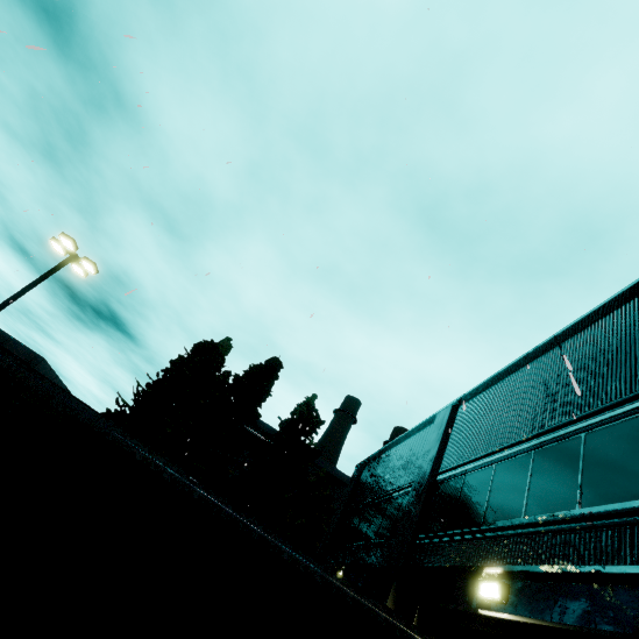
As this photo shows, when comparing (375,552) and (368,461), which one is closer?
(375,552)

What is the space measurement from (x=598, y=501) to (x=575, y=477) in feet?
2.11

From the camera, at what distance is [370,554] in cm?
1124

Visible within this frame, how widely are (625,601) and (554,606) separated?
1.00 m

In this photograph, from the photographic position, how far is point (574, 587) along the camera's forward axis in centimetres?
478

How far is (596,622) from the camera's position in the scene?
429 cm

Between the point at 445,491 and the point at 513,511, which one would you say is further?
the point at 445,491

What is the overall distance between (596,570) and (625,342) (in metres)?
3.97

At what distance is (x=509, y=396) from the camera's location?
30.2ft

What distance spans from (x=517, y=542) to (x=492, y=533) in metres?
0.72

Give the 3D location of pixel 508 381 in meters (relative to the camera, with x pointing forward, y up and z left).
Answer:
(9.73, -1.61, -4.84)

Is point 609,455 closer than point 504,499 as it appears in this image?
Yes

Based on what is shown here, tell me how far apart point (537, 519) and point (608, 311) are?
424 centimetres

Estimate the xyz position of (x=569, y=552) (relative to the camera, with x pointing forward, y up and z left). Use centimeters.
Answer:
(514, -323, -345)

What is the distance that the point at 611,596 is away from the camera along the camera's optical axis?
4313mm

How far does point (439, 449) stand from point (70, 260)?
17219 mm

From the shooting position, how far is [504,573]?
5.71 m

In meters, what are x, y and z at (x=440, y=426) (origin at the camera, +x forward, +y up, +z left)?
(11.51, -3.33, -3.72)

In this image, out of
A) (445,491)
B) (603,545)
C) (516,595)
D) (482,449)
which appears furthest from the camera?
(445,491)

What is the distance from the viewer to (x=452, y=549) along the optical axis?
761 centimetres

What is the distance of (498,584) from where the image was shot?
569 cm

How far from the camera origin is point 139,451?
15.1ft

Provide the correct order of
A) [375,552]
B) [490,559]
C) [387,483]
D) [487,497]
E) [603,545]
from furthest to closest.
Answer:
[387,483]
[375,552]
[487,497]
[490,559]
[603,545]
